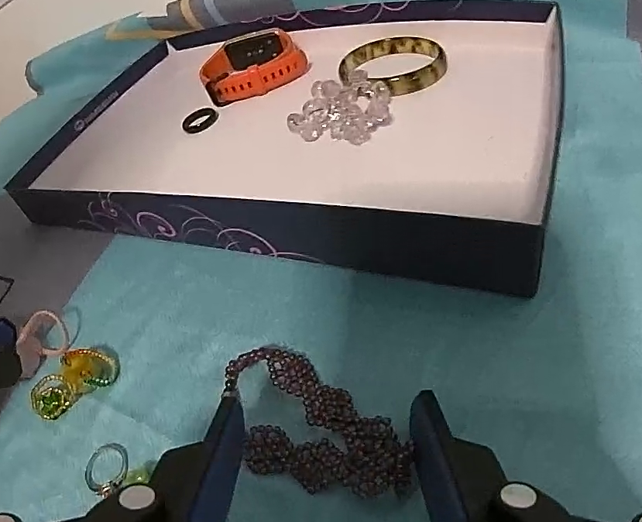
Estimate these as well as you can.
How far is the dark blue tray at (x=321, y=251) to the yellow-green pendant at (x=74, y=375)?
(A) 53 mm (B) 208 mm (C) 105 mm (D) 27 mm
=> C
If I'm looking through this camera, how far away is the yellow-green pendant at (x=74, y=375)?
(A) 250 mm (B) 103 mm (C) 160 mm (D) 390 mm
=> C
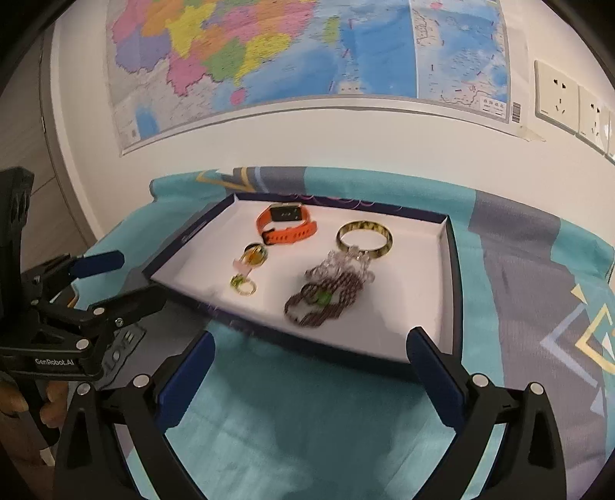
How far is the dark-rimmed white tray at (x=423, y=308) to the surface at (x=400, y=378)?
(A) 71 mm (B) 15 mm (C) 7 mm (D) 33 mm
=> A
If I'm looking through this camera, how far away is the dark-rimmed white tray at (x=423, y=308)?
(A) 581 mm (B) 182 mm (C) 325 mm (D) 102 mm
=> B
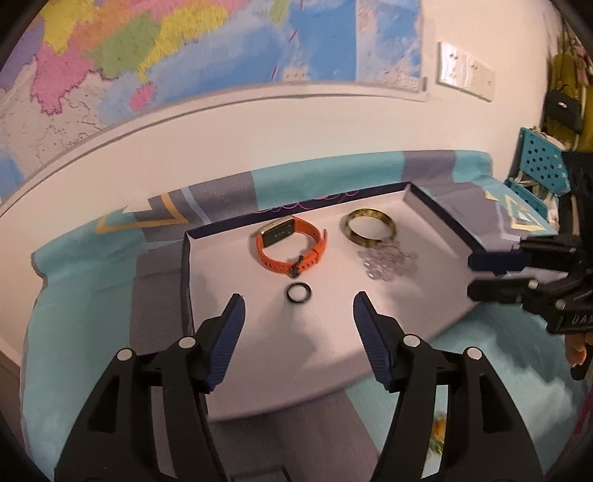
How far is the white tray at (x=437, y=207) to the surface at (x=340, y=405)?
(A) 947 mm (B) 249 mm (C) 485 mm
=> B
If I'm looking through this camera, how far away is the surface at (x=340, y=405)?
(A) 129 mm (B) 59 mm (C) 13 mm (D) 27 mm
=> A
